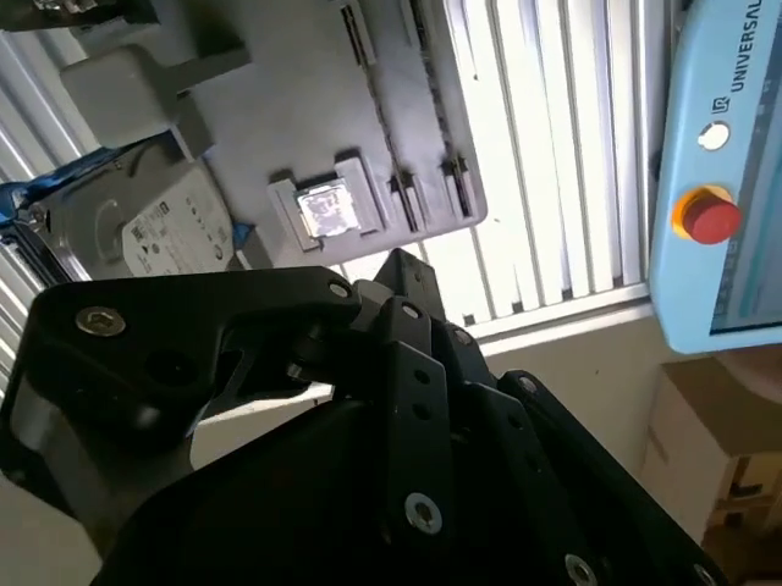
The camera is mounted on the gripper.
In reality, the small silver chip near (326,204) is 0.04 metres wide.
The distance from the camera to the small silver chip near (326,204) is 0.32 metres.
